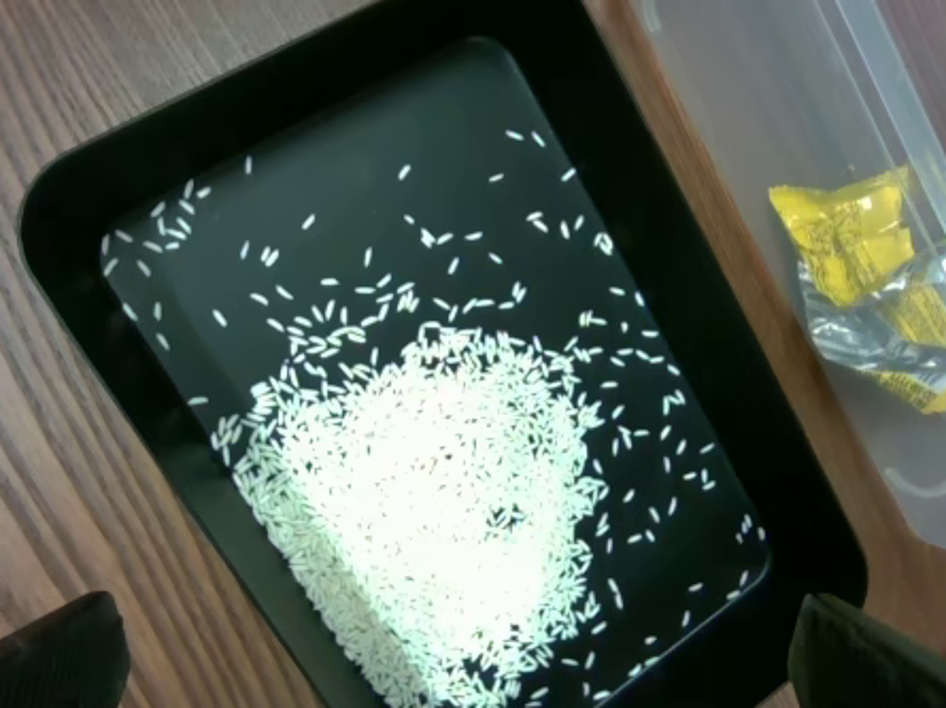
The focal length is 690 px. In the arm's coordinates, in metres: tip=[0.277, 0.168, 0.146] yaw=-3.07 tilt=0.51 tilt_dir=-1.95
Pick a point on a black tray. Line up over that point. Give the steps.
Black tray: pixel (358, 107)
Where the gripper would land: (355, 479)
Error right in the image ≈ -0.002 m
Error up in the image ≈ 0.131 m
Image right, in the arm's axes = (cos(yaw), sin(yaw)) = (cos(-3.07), sin(-3.07)) = (-0.997, -0.072)
Image up, in the arm's axes = (-sin(yaw), cos(yaw)) = (0.072, -0.997)
Move = error right × image right + error up × image up = -0.002 × (-0.997, -0.072) + 0.131 × (0.072, -0.997) = (0.011, -0.130) m
New position = tip + move = (0.277, 0.168) + (0.011, -0.130) = (0.288, 0.038) m
Distance to move = √(0.011² + (-0.130)²) = 0.130 m
Lined up already (within 0.02 m)? 0.130 ≥ 0.02, so no
